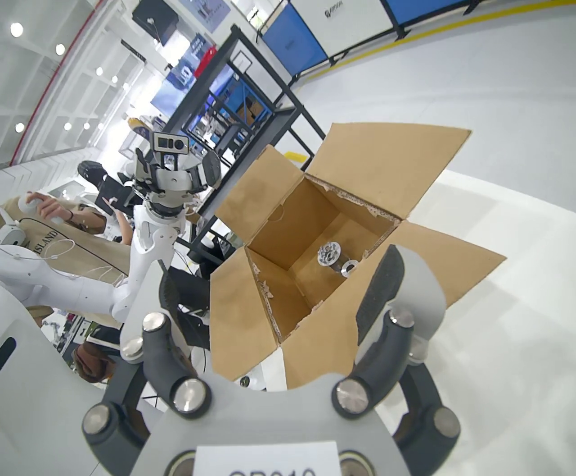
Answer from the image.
the surface at (471, 54) depth (from camera) - 140 cm
measured depth of the surface at (456, 175) - 41 cm
range to the surface at (481, 67) - 128 cm
the surface at (461, 311) camera distance - 30 cm
